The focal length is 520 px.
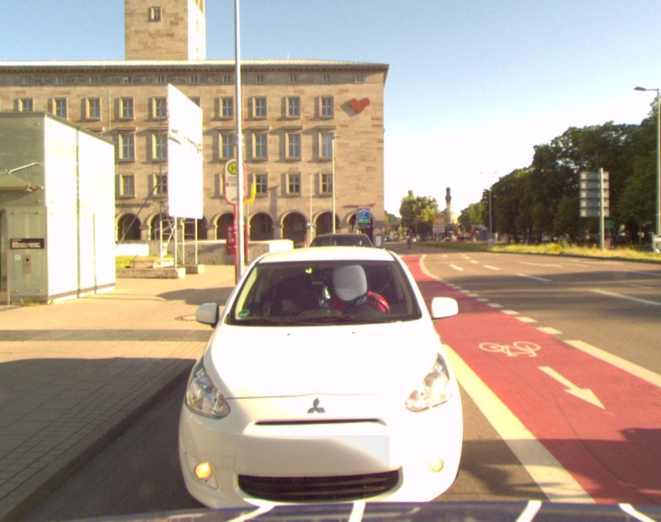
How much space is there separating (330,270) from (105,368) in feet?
12.8

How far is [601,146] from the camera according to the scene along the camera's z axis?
7083 centimetres

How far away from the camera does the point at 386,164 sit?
184 ft

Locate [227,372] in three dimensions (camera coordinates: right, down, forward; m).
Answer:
(-0.60, 0.66, 3.17)

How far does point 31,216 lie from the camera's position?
11.7 m

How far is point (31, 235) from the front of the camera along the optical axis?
11691 millimetres

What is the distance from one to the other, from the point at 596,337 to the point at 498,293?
614 centimetres

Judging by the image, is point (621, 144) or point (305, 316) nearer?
point (305, 316)

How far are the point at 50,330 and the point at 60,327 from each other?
26 cm

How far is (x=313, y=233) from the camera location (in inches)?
2212

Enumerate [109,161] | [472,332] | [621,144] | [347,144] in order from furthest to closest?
[621,144] > [347,144] > [109,161] > [472,332]

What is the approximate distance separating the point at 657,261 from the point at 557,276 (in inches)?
287

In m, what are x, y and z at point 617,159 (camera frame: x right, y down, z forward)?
(42.19, -14.99, 72.92)

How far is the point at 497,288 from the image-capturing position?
599 inches

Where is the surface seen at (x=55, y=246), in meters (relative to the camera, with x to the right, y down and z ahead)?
(-6.12, -0.35, 12.02)

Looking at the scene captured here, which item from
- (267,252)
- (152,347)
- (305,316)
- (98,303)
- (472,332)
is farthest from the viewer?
(267,252)

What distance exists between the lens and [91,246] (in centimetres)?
1370

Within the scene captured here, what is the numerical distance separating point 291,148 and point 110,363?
5715 cm

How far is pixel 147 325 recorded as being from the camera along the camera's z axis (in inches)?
379

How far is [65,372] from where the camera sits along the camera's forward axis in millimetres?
6565

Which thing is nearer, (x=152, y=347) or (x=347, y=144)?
(x=152, y=347)

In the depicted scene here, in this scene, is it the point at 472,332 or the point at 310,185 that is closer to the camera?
the point at 472,332

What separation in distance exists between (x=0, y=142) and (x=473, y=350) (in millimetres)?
10790
